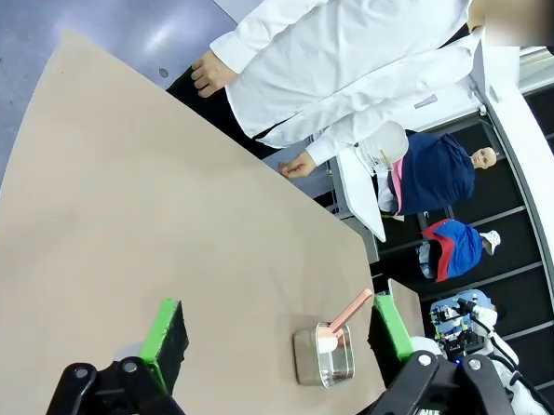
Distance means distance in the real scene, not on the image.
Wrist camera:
Measure the spot at [509, 162] to the spot at [290, 360], straight line. Tell me briefly. Answer: Straight line: 4.36 m.
What's the camera's distance to the spot at [539, 170]? Tell me briefly. Answer: Depth: 3.31 m.
How much distance separates the camera from the spot at [312, 113]? Tell me briefly. Answer: Somewhere near 0.78 m.
Guess how far the spot at [290, 360] is from the lens. Answer in a sentence. Answer: The spot at [290, 360] sits about 0.58 m away.
How much depth separates the spot at [545, 231] from the spot at [482, 79]? Tell me briefly. Answer: 0.53 m more distance.
Quick check: how far is the spot at [501, 167] from the spot at [312, 113]? Answer in a sentence. Answer: My estimate is 4.08 m.
Depth to the spot at [501, 167], please. Tell me briefly. Answer: Looks like 3.70 m.
The spot at [509, 162] — depth? Answer in a sentence. Answer: It's about 3.63 m away.
